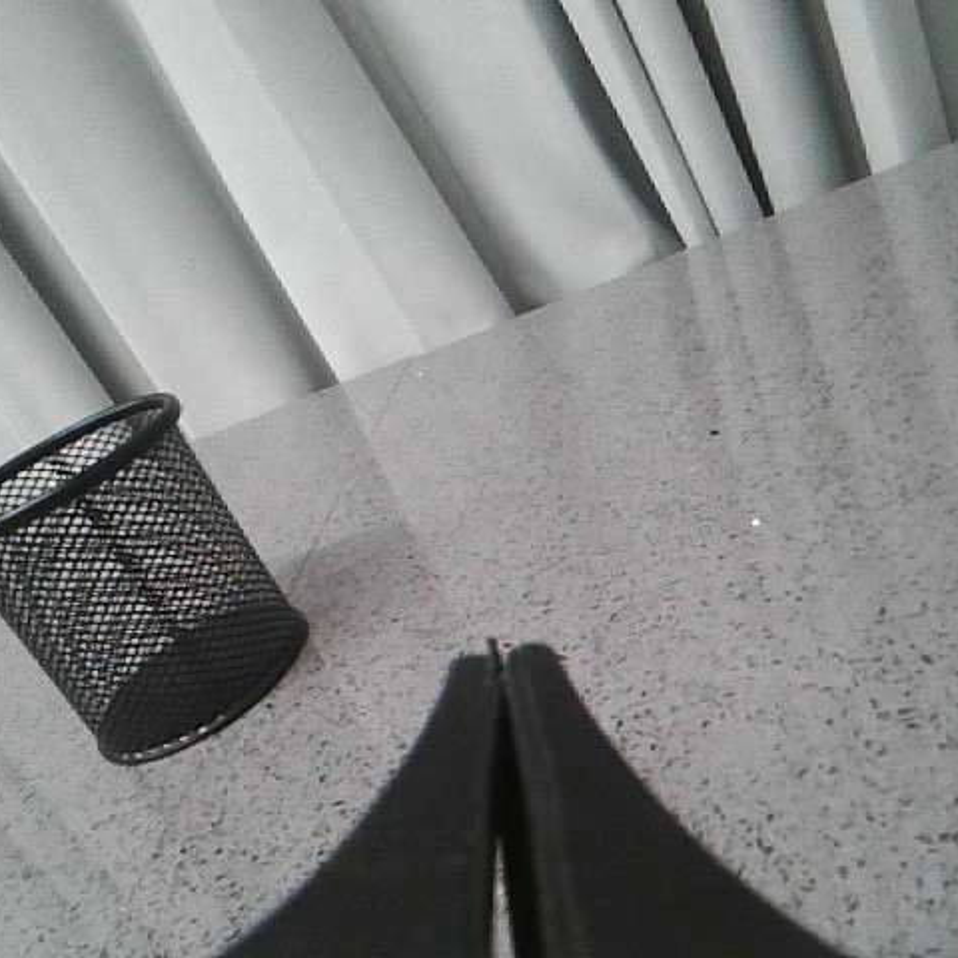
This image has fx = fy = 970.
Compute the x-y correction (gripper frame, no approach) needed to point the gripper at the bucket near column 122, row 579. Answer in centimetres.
left by 11.5 centimetres / down by 6.9 centimetres
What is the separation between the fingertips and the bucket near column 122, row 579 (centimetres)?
around 21.8 centimetres
